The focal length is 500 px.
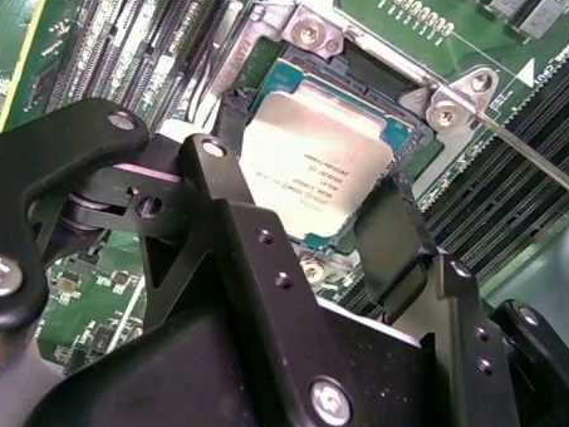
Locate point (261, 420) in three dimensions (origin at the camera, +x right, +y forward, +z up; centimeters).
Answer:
(-0.3, 6.4, -2.6)

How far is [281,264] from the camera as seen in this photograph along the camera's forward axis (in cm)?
8.2

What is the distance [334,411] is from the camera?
63mm

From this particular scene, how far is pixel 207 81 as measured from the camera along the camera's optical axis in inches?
5.46

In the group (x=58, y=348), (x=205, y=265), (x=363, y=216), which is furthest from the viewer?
(x=58, y=348)

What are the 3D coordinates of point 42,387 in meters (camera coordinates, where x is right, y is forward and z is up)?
(-0.030, 0.062, -0.022)

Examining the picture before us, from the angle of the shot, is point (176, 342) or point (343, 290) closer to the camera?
point (176, 342)

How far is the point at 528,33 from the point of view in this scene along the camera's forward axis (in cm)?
12.7

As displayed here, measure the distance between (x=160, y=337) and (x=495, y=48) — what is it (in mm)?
118

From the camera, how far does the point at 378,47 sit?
0.428ft

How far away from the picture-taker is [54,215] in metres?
0.088

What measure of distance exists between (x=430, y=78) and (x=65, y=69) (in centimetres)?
10.1

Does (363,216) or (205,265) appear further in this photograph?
(363,216)

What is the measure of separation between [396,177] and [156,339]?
98 millimetres

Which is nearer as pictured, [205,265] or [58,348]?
[205,265]

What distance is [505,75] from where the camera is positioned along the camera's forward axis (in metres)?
0.141

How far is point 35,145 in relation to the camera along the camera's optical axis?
0.084 m

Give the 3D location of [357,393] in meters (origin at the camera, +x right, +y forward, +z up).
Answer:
(0.010, 0.067, -0.024)

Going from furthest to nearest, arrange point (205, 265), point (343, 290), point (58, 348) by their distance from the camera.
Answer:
point (58, 348)
point (343, 290)
point (205, 265)

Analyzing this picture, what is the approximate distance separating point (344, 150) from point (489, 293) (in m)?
0.088

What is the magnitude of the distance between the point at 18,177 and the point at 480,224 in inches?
5.62

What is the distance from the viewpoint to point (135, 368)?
62 millimetres

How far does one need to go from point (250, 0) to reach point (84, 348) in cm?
16.0
